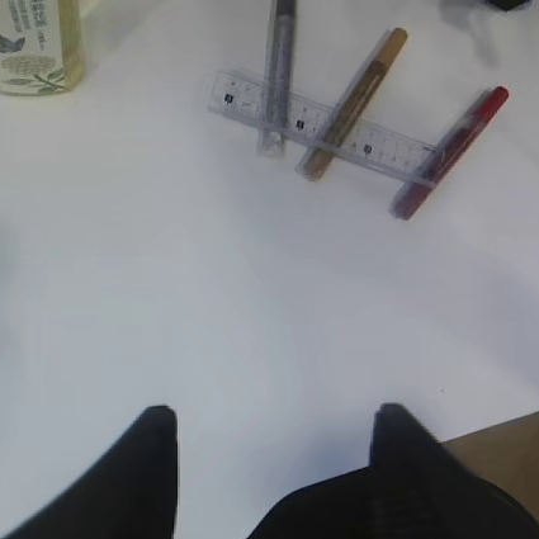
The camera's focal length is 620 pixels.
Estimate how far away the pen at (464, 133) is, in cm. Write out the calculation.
Real span ≈ 12.6 cm
Endpoints: (397, 215), (502, 88)
Apparent span = √((502 - 397)² + (215 - 88)²) = 165 px
Distance = focal length × real span / apparent span = 620 × 12.6 / 165 = 47.3 cm
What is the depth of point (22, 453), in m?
0.37
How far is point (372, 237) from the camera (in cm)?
43.7
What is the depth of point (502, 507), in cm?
8.3
